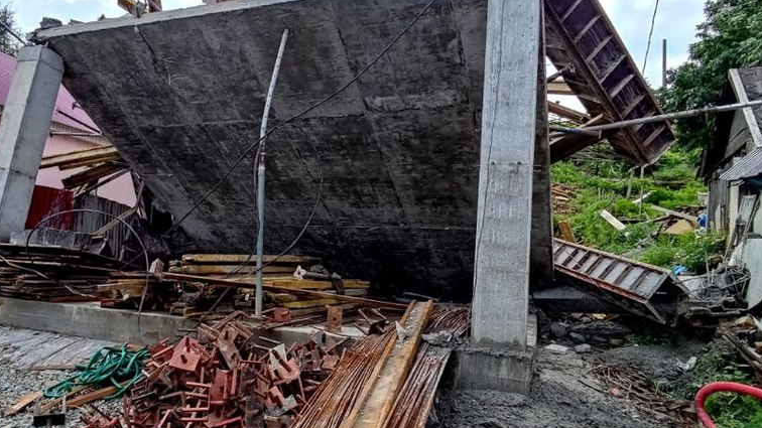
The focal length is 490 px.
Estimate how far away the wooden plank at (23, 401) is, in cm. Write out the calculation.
Edges: (7, 415), (39, 391)
True span ≈ 35.4 cm
Span in pixels = √((39 - 7)² + (415 - 391)²) = 40 px
Distance from the camera = focal length · true span / span in pixels = 490 · 35.4 / 40 = 433.6 cm
